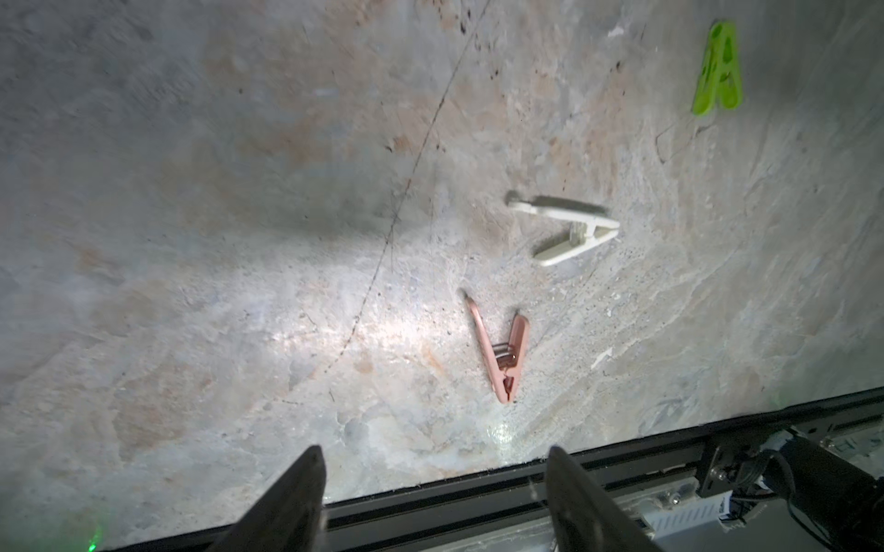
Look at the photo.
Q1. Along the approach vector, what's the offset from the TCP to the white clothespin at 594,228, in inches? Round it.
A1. I'd say 5 in.

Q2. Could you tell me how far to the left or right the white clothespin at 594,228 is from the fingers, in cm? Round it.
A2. Looks like 10 cm right.

